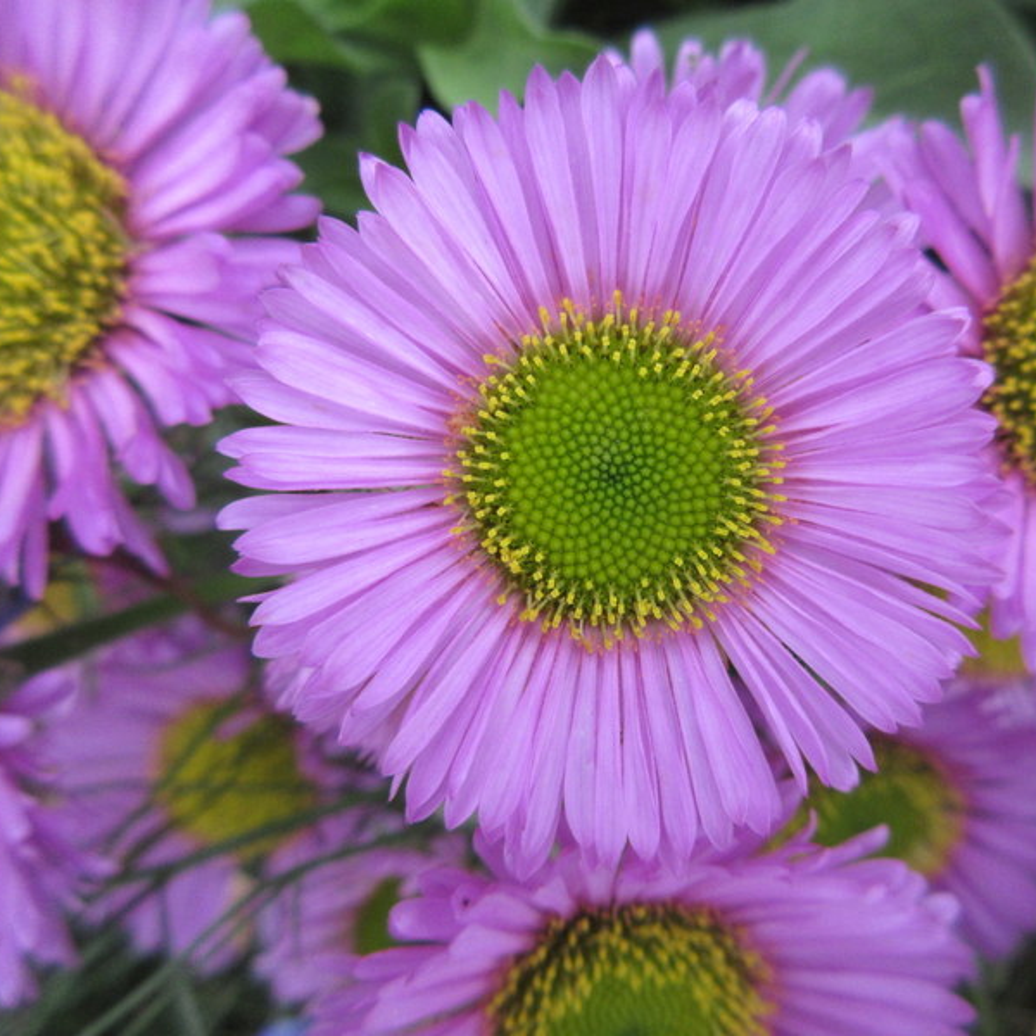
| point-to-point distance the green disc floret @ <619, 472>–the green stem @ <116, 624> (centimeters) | 3 |
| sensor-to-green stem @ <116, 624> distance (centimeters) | 10 |
